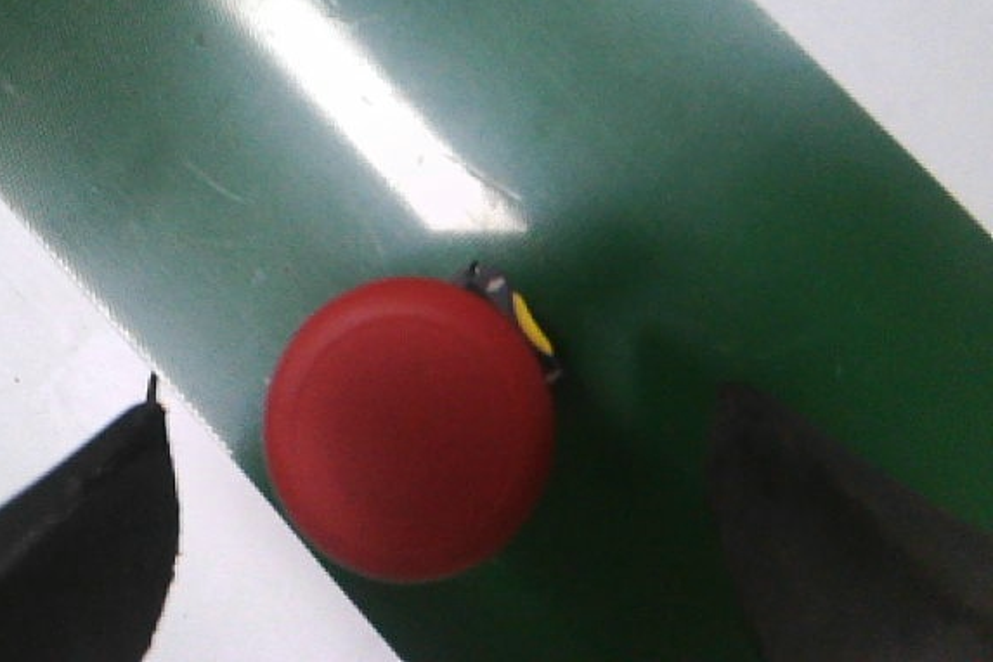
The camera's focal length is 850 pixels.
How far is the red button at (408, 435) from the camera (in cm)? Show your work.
Real size ≈ 4.0 cm
Opposite edges: (408, 279), (408, 581)
Apparent size = 581 - 279 = 302 px
Distance from the camera = focal length · real size / apparent size = 850 · 4.0 / 302 = 11.3 cm
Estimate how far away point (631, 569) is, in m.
0.177
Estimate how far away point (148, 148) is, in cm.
18.9
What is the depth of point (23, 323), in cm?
26.4
